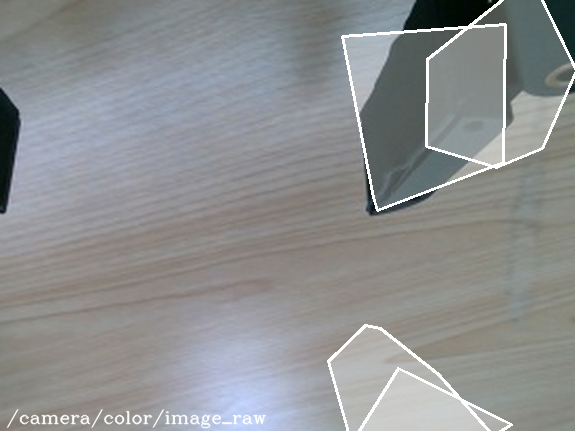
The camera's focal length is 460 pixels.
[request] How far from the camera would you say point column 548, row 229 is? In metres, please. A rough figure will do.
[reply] 0.16 m
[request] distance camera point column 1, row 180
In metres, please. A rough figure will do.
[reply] 0.08 m
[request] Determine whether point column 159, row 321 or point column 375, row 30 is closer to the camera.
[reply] point column 375, row 30
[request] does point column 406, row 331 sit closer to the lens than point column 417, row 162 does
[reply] no
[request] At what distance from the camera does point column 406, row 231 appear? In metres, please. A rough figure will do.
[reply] 0.16 m
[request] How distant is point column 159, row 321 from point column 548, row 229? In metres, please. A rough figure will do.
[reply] 0.14 m
